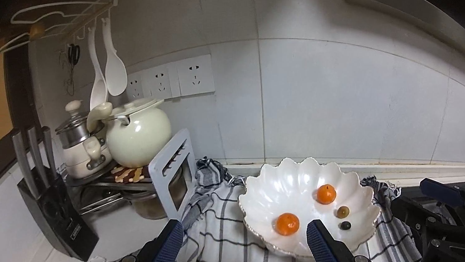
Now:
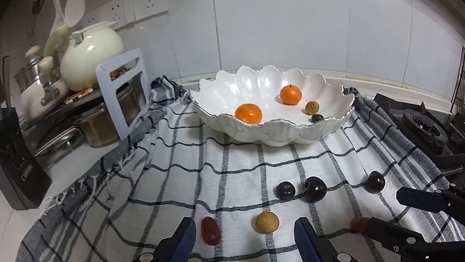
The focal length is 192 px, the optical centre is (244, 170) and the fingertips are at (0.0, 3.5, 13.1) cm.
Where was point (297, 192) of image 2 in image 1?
out of view
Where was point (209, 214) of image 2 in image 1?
out of view
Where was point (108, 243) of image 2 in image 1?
out of view
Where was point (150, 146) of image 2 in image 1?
[199, 236]
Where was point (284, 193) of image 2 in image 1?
out of view
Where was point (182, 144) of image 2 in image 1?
[229, 242]
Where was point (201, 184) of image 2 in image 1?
out of view
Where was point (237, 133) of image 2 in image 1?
[276, 251]
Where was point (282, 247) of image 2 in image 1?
out of view
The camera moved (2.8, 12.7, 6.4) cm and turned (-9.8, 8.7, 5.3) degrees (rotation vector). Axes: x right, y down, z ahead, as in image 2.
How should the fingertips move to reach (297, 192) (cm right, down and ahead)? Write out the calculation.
Match in image 1: out of view, so can't triangulate
Depth by eye: about 22.2 cm
Right of the camera: about 6.3 cm
Down from the camera: about 2.6 cm
From the fingertips = (right, down, depth) - fingertips = (6.3, 2.6, 22.2) - (0.0, 3.5, 13.1) = (6.3, -0.9, 9.1) cm
If I closed now, would that point be between the fingertips? no
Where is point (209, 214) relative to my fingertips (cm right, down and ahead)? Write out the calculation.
Match in image 1: out of view, so can't triangulate
Depth by eye: about 20.5 cm
Right of the camera = (x - centre x) * depth / focal length = (209 - 244) * 20.5 / 192 = -3.7 cm
Down from the camera = (y - centre y) * depth / focal length = (214 - 170) * 20.5 / 192 = 4.7 cm
From the fingertips = (right, down, depth) - fingertips = (-3.7, 4.7, 20.5) - (0.0, 3.5, 13.1) = (-3.7, 1.2, 7.4) cm
If I closed now, would that point be between the fingertips? no
